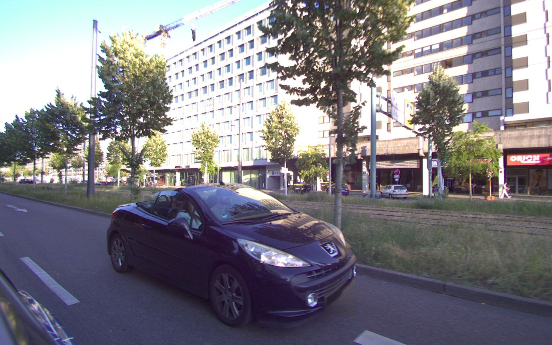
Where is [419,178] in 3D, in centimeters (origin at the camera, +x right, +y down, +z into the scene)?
(2031, 91, 3942)

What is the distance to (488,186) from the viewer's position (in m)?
33.5

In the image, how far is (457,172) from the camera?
85.9ft

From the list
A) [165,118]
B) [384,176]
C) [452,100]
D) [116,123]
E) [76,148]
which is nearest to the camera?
[116,123]

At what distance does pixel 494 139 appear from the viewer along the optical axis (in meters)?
24.2

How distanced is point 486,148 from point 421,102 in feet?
49.5

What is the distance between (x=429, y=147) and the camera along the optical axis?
93.9 feet

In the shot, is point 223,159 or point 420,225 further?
point 223,159

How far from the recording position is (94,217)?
1052 cm

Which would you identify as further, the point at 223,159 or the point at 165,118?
the point at 223,159

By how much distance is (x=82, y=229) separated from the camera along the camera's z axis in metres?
8.08

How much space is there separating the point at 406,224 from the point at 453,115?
9.75 metres

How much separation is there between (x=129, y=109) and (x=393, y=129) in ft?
146

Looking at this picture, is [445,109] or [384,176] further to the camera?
[384,176]

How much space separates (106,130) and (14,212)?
5.76 meters

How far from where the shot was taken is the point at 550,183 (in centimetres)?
3103

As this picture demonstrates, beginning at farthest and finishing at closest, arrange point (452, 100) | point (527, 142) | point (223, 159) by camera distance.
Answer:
point (223, 159) → point (527, 142) → point (452, 100)

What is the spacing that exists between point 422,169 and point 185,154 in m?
49.0

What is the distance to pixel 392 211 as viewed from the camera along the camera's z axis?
12433 millimetres

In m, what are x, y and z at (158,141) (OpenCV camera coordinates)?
(-13.47, -3.50, 34.07)

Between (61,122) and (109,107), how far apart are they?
9.26 m

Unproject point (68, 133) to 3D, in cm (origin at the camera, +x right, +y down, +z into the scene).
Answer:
(-1342, -244, 1894)

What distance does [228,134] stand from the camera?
187 ft
